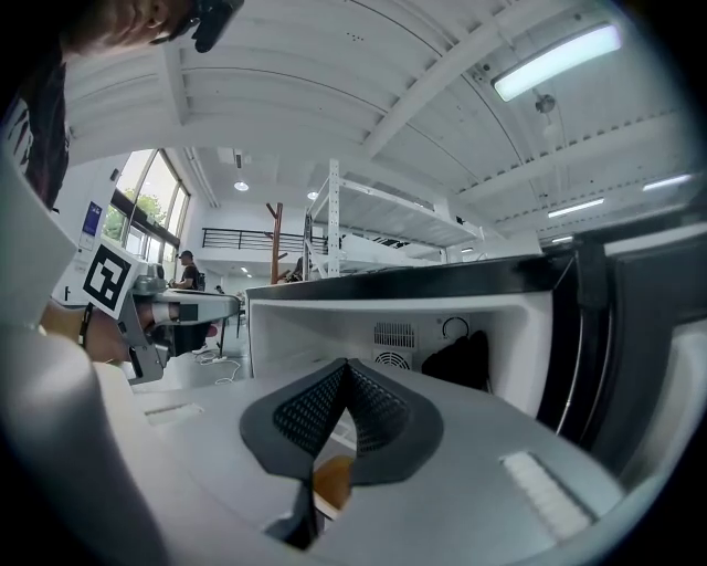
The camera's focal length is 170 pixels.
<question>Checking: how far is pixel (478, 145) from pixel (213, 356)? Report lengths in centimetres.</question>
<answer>Taking depth into account, pixel (478, 145) and pixel (213, 356) are 453 centimetres apart.</answer>
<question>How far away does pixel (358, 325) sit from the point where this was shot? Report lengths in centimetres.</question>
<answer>The camera sees pixel (358, 325) at a depth of 37 centimetres.</answer>
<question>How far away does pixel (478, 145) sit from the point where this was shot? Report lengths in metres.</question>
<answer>The z-distance from the camera to pixel (478, 145) is 1.37 metres.</answer>
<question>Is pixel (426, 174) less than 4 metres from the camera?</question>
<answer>Yes.</answer>
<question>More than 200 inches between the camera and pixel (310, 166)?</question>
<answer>No.</answer>
